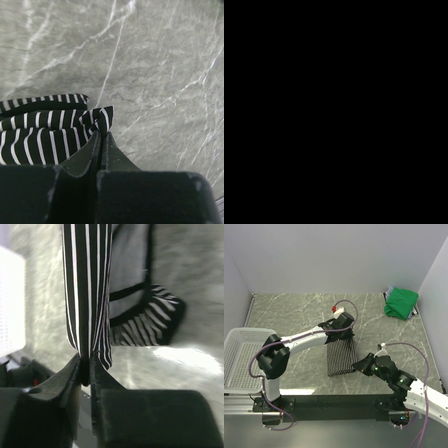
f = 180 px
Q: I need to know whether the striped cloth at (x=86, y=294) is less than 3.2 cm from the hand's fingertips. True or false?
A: False.
